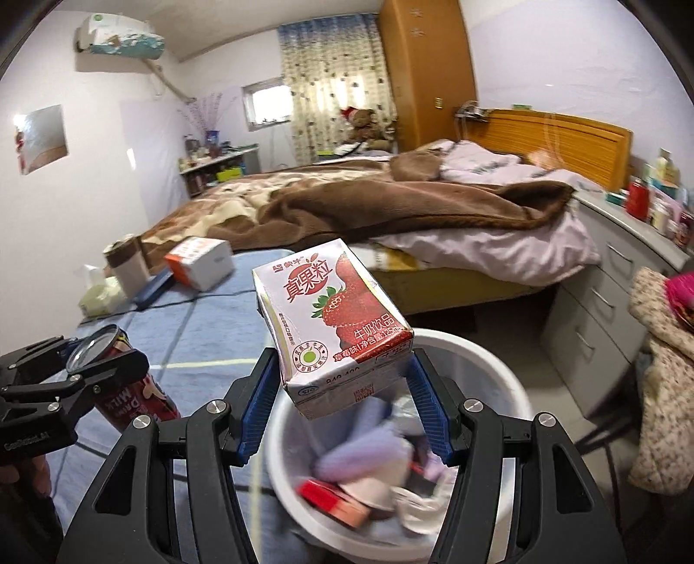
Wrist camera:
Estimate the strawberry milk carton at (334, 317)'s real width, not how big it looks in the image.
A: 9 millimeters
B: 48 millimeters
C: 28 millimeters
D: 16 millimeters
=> B: 48 millimeters
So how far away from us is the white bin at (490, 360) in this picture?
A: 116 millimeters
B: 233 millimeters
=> B: 233 millimeters
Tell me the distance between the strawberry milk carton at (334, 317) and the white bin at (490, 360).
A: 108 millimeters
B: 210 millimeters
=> B: 210 millimeters
